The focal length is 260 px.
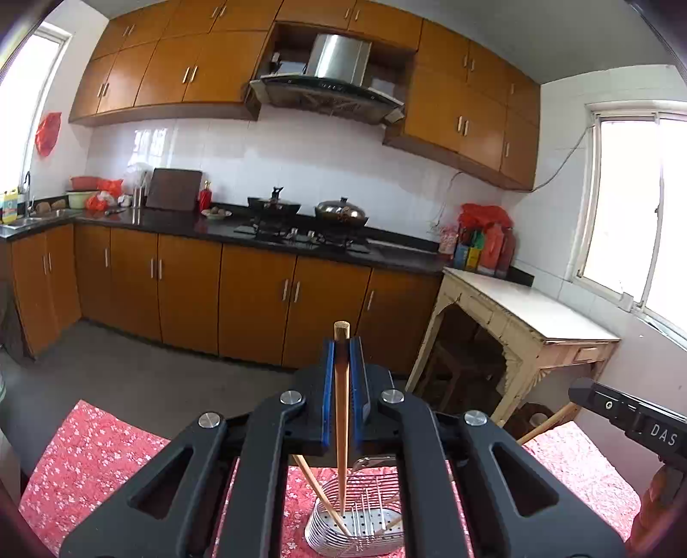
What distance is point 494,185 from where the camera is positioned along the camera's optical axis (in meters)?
1.819

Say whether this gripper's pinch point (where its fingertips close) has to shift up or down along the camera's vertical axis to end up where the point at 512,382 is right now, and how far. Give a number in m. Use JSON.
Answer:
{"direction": "down", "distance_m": 0.314}

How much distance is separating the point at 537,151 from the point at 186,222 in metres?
2.426

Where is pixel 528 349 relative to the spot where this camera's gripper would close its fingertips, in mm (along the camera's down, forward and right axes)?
(189, 542, 593)

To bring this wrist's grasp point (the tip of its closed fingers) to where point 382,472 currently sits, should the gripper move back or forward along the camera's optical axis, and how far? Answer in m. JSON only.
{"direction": "forward", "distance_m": 0.217}

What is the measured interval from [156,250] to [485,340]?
1873 millimetres

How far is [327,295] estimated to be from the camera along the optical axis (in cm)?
132.3

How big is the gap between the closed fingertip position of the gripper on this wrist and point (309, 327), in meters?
1.267

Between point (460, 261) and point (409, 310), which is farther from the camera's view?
point (460, 261)

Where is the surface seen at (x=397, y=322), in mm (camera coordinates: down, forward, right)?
(238, 1430, 303)

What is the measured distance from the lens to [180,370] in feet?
3.895

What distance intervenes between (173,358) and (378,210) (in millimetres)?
1624

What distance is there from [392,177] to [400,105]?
0.588m

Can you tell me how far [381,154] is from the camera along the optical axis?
5.452 feet

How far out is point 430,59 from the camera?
1.144m

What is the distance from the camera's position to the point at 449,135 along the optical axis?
4.329 ft

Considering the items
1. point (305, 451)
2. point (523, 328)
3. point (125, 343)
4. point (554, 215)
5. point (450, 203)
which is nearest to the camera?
point (305, 451)

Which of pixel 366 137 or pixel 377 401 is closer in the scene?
pixel 377 401

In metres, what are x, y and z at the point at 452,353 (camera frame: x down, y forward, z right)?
(0.356, 1.165, 0.527)

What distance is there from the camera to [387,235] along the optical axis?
183.4 centimetres

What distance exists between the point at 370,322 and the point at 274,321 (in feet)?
1.667

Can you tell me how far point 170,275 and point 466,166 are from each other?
1.945m

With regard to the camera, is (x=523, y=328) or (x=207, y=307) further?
(x=207, y=307)

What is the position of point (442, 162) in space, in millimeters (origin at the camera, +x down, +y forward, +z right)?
(-831, 1666, 713)

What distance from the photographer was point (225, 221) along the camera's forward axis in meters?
1.429

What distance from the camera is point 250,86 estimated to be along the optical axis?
3.637ft

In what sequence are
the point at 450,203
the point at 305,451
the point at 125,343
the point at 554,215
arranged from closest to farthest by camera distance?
1. the point at 305,451
2. the point at 125,343
3. the point at 554,215
4. the point at 450,203
